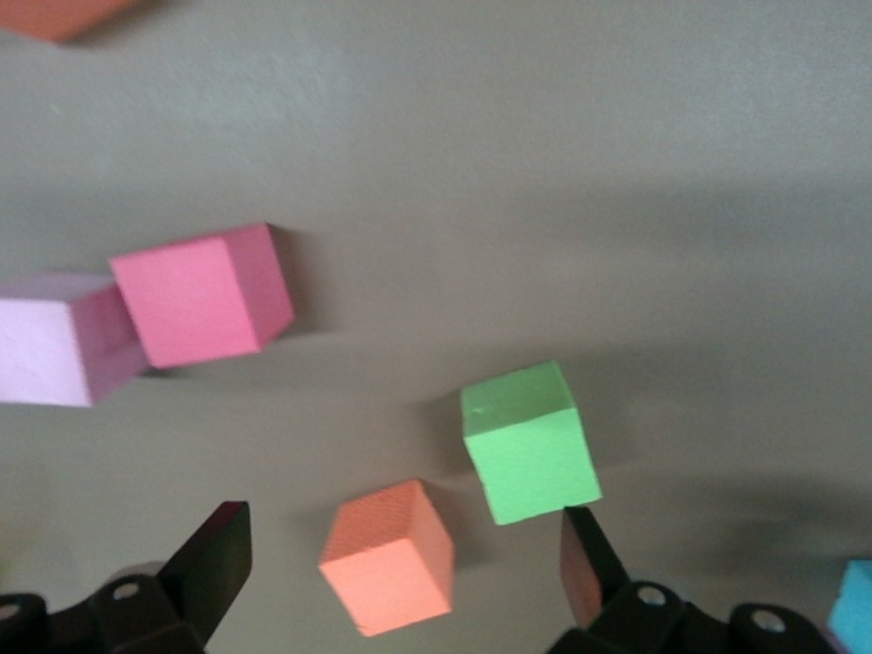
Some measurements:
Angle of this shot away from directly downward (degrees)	19
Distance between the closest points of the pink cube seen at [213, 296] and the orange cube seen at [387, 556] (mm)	129
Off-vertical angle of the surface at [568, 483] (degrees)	90
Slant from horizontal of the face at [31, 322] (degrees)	1
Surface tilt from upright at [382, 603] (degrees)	89
